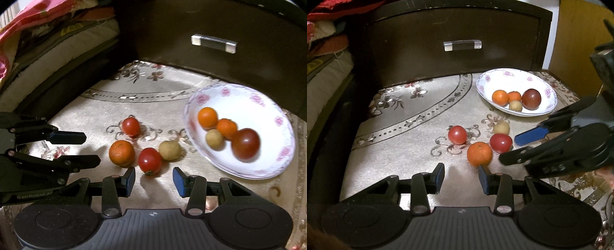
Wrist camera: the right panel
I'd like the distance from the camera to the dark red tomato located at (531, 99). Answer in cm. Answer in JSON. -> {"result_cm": 24.2}
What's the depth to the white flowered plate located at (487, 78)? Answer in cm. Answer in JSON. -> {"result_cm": 31.6}
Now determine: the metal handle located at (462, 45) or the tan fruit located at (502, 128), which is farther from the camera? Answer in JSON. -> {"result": "metal handle"}
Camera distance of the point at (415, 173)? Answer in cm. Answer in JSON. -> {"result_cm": 18.7}
